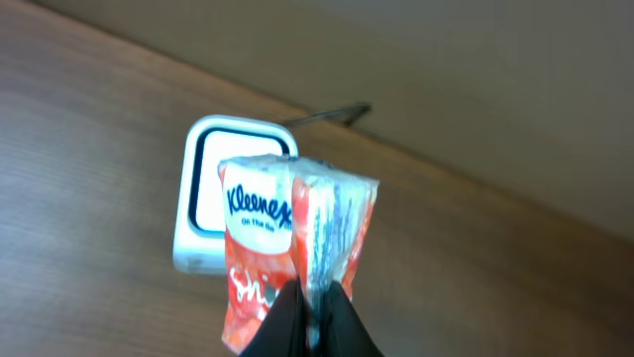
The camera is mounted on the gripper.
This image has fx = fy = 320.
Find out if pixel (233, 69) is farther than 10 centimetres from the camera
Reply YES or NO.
YES
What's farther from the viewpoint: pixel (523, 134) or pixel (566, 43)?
pixel (523, 134)
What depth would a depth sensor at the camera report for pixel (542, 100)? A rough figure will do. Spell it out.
twenty-eight centimetres
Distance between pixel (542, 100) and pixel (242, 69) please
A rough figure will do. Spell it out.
twenty-nine centimetres
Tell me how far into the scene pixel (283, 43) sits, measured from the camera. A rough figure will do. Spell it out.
twenty-nine centimetres
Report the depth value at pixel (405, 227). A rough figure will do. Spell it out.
thirty-seven centimetres
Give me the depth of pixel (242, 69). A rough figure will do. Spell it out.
thirty-five centimetres
